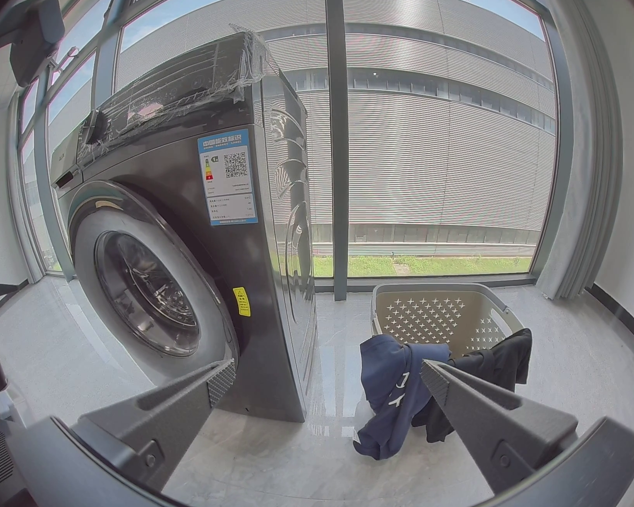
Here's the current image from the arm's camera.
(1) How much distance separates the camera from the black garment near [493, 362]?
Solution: Roughly 11.7 inches.
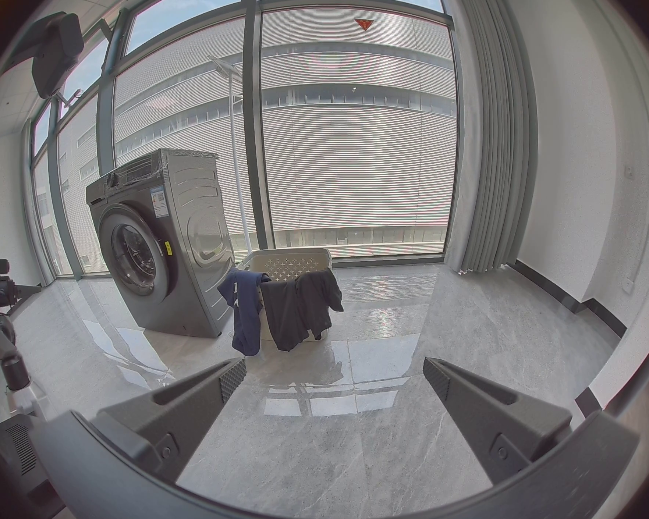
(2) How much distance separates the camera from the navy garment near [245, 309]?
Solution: Roughly 25.5 inches.
